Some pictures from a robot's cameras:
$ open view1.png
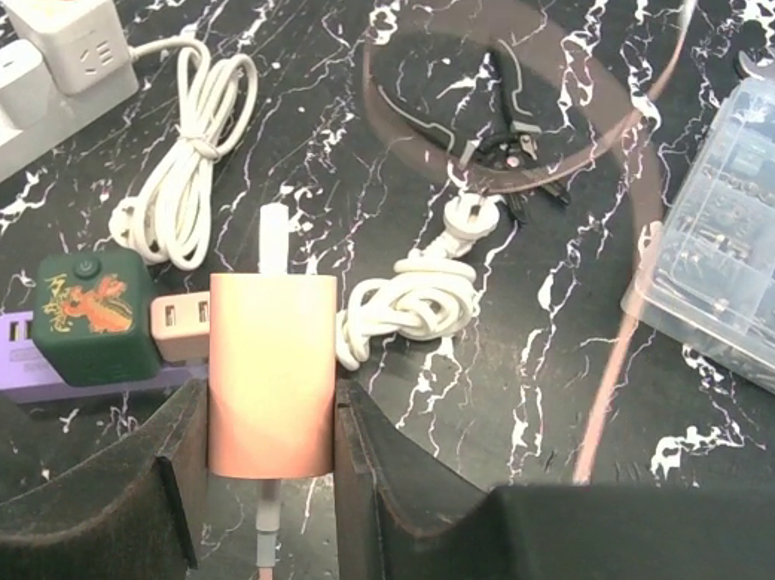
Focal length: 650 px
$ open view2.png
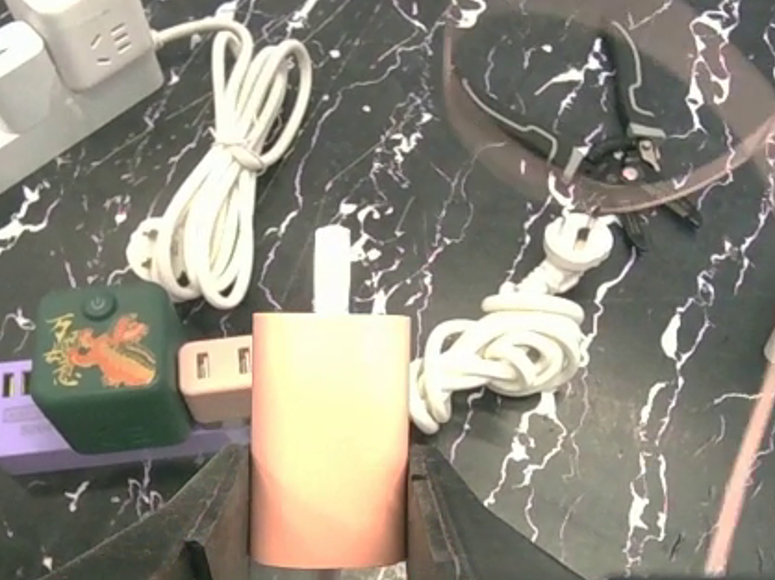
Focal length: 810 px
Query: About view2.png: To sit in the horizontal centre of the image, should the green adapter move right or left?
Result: Right.
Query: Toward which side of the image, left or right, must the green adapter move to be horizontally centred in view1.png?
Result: Right.
